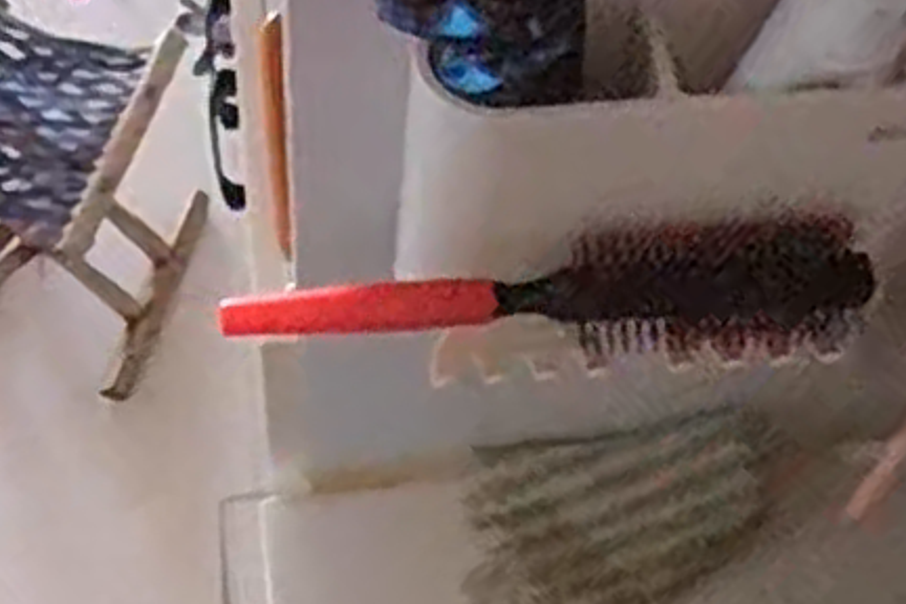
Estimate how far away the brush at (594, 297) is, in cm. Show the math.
Edge pixels: (219, 314), (877, 281)
Physical span across the line of sight ≈ 21.4 cm
Apparent span = √((877 - 219)² + (314 - 281)²) = 659 px
Focal length ≈ 1350 px
Depth = focal length · physical span / apparent span = 1350 · 21.4 / 659 = 43.8 cm
